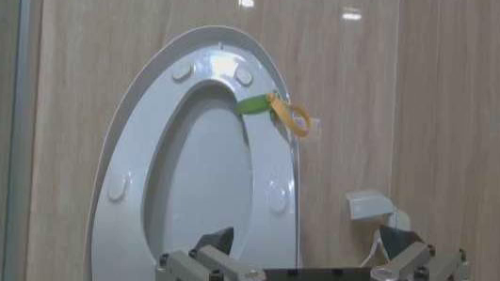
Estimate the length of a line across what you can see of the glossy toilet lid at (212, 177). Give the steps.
Actual span ~ 38.2 cm
Edge pixels: (96, 177), (297, 177)
Apparent span = 297 - 96 = 201 px
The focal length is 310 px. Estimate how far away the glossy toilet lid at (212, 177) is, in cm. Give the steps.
Distance = focal length * actual span / apparent span = 310 * 38.2 / 201 = 58.9 cm
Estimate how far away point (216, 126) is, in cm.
63.9
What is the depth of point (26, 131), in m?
0.868
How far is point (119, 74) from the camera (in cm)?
89.1
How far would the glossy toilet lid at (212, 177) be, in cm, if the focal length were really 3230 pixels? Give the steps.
Distance = focal length * actual span / apparent span = 3230 * 38.2 / 201 = 613.9 cm
